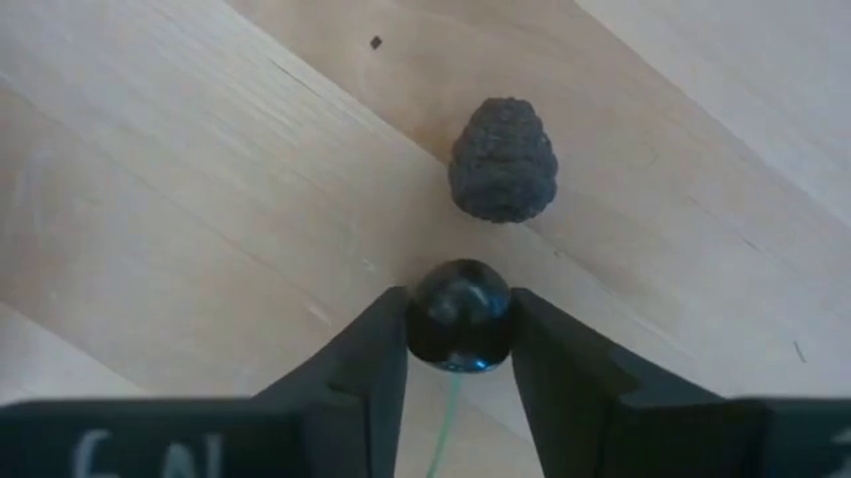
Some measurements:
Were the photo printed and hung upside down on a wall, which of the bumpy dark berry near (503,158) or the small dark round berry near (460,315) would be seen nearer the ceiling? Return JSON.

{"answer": "the small dark round berry"}

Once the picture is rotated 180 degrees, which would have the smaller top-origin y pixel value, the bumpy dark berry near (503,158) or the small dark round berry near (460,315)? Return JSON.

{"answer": "the small dark round berry"}

